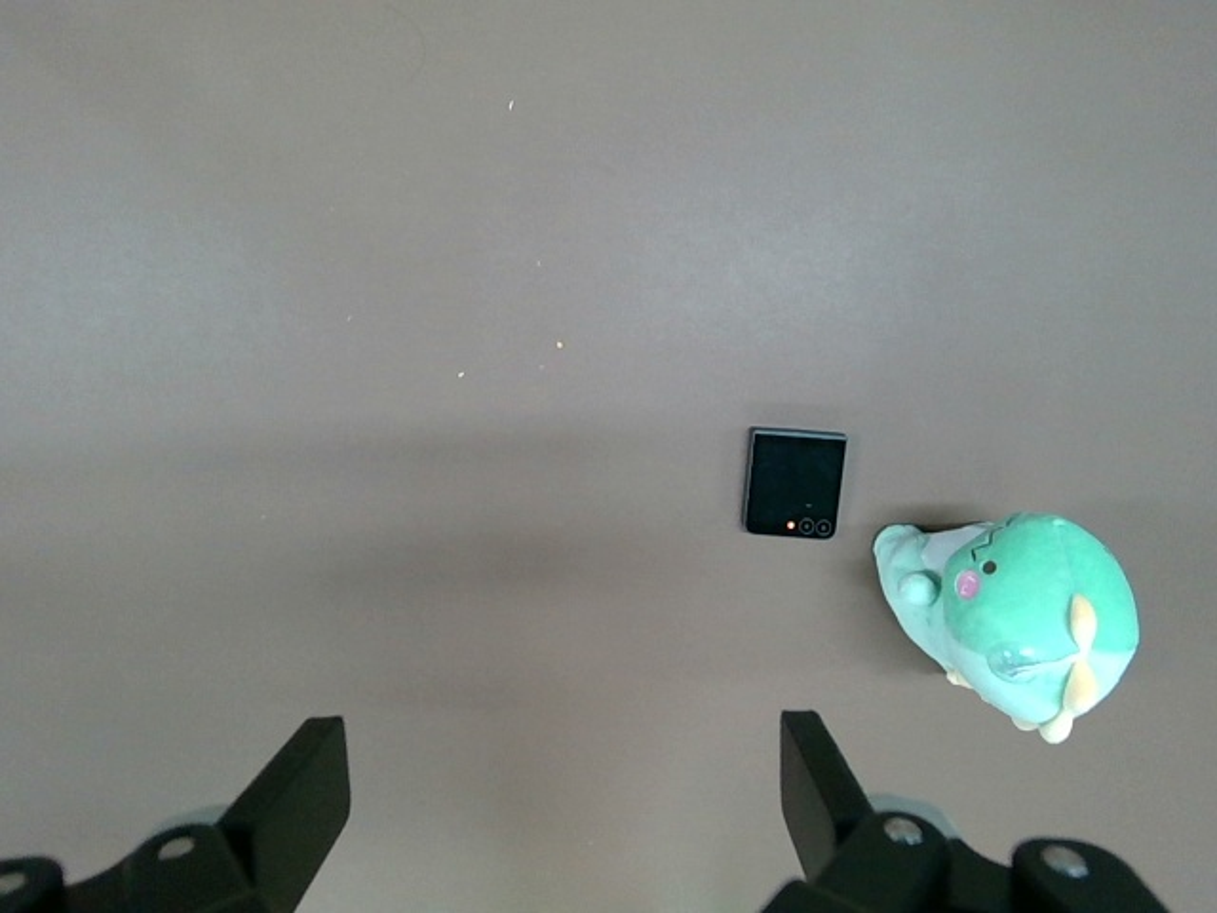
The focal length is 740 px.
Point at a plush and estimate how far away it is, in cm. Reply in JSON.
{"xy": [1020, 603], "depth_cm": 41.4}
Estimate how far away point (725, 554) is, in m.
0.590
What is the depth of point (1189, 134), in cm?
52.1
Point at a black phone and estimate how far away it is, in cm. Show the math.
Pixel: (795, 466)
Endpoints: (789, 534), (798, 430)
Apparent span = √((798 - 789)² + (534 - 430)²) = 104 px
Real span ≈ 8.2 cm
Distance = focal length · real span / apparent span = 740 · 8.2 / 104 = 58.3 cm
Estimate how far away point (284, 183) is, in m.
0.562
